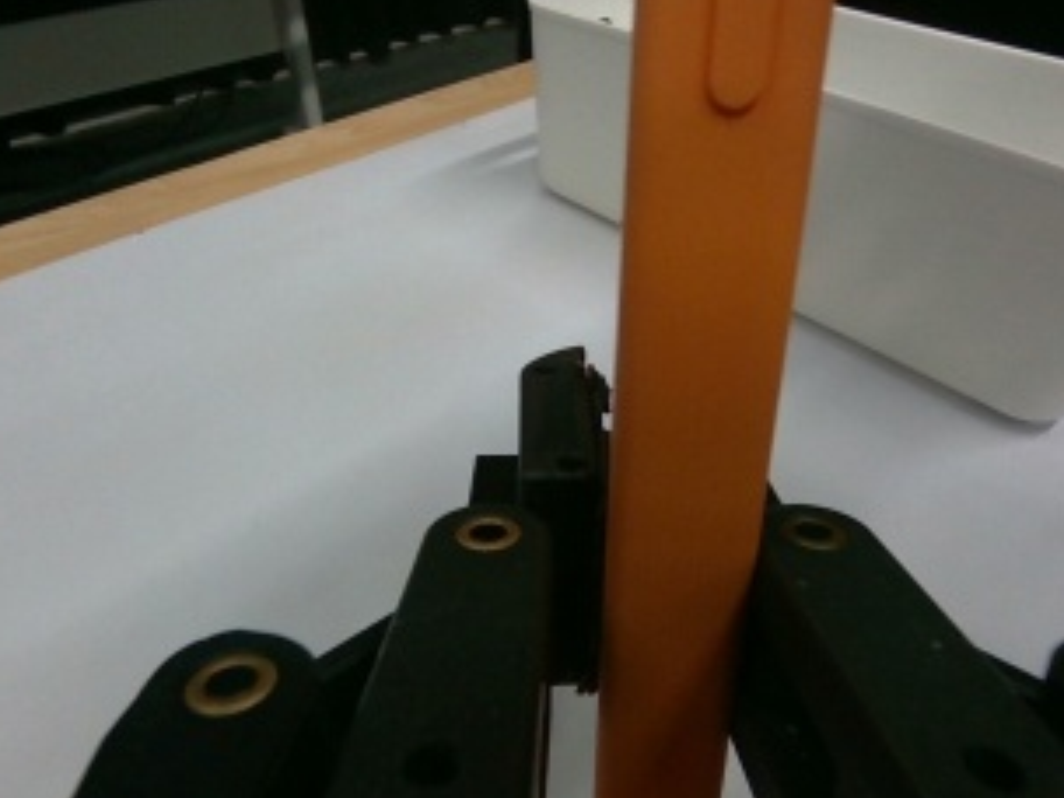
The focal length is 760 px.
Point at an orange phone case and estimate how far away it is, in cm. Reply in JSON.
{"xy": [729, 22], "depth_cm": 5.3}
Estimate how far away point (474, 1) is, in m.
2.430
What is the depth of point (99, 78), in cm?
148.9
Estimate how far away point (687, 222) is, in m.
0.059
